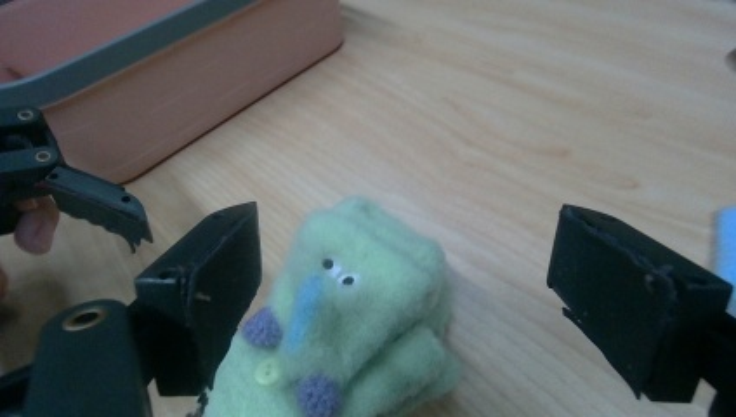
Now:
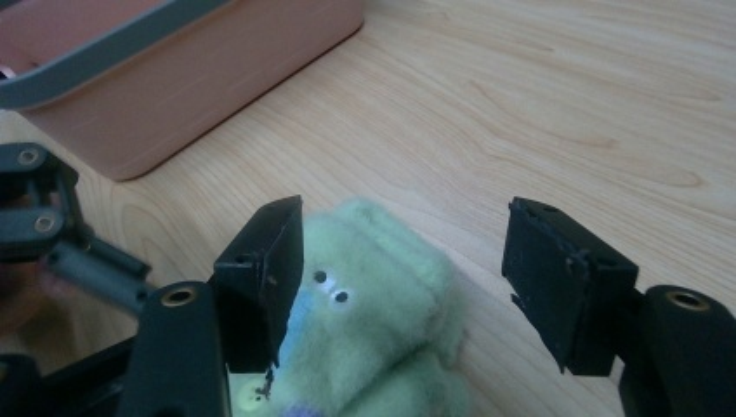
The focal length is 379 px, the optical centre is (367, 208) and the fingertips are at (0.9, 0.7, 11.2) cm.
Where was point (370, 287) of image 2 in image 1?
[374, 271]
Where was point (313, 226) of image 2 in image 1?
[318, 221]
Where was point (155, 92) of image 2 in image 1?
[149, 101]
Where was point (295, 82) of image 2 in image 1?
[280, 95]
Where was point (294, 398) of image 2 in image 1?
[310, 368]
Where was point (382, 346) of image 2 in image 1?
[387, 320]
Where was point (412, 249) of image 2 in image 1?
[407, 238]
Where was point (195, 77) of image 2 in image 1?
[187, 87]
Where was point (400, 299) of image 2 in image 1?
[401, 279]
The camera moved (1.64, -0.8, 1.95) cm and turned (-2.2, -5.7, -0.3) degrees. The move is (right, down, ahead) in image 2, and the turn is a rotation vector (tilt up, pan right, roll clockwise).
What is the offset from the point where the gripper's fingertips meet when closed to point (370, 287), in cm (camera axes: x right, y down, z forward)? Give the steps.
Same point in image 1: (374, 271)
Lens distortion: small
With the camera's turn undone = (374, 271) rotated by (2.2, 5.7, 0.3) degrees = (411, 257)
Shift in x = 411 − 370 = 41 px
Pixels from centre = 411 − 367 = 44 px
Depth = (focal length × move right − pixels from centre × move ahead) / shift = (379 × 1.64 − 44 × 1.95) / 41 = (621.56 − 85.8) / 41 = 535.76 / 41 = 13.1 cm
Right of the camera = (x − centre x) × depth / focal length = (370 − 367) × 13.1 / 379 = 0.1 cm
Down from the camera = (y − centre y) × depth / focal length = (287 − 208) × 13.1 / 379 = 2.7 cm
Offset = (right, down, depth) − fingertips = (0.1, 2.7, 13.1) − (0.9, 0.7, 11.2) = (-0.8, 2.0, 1.9) cm
Would closing now pinch that exact spot? no
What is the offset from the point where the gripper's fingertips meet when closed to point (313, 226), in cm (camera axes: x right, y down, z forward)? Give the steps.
Same point in image 1: (318, 221)
Lens distortion: small
With the camera's turn undone = (318, 221) rotated by (2.2, 5.7, 0.3) degrees = (356, 206)
Shift in x = 356 − 313 = 43 px
Pixels from centre = 356 − 367 = -11 px
Depth = (focal length × move right − pixels from centre × move ahead) / shift = (379 × 1.64 − (-11) × 1.95) / 43 = (621.56 − (-21.45)) / 43 = 643.01 / 43 = 15.0 cm
Right of the camera = (x − centre x) × depth / focal length = (313 − 367) × 15.0 / 379 = -2.1 cm
Down from the camera = (y − centre y) × depth / focal length = (226 − 208) × 15.0 / 379 = 0.7 cm
Offset = (right, down, depth) − fingertips = (-2.1, 0.7, 15.0) − (0.9, 0.7, 11.2) = (-3.0, 0.0, 3.8) cm
Would closing now pinch that exact spot? no
